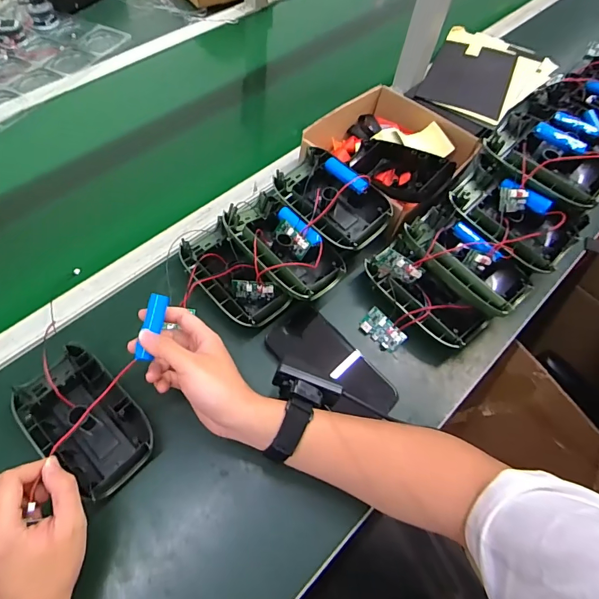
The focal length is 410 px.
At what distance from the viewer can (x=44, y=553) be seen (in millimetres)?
313

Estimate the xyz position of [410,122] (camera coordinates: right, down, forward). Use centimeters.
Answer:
(17.9, -29.2, 68.1)

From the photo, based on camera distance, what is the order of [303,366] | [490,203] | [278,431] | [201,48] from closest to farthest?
[278,431]
[303,366]
[490,203]
[201,48]

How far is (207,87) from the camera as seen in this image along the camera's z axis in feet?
3.401

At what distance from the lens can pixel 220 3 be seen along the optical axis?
0.902 meters

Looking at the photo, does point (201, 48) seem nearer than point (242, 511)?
No

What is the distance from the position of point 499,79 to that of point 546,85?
8.3 cm

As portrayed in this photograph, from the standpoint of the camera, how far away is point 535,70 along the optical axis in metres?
0.838

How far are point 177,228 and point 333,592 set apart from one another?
0.532 metres

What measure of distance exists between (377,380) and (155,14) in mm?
948

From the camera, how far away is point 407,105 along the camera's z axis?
2.223 ft

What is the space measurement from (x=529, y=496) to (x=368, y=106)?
1.977 ft

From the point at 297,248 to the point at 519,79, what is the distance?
0.635 meters

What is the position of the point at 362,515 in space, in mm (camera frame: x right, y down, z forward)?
(62, 218, 424)

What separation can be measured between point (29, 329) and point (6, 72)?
0.593 metres

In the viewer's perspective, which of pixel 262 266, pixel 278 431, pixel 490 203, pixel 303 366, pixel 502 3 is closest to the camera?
pixel 278 431

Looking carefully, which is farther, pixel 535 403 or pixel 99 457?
pixel 535 403

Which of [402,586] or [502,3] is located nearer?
[402,586]

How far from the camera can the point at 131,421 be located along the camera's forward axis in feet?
1.391

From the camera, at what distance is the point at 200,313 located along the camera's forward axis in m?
0.531

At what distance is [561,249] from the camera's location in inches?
21.70

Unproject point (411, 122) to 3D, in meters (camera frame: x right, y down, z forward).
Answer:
(0.180, -0.293, 0.680)

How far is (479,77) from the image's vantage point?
81.6 cm
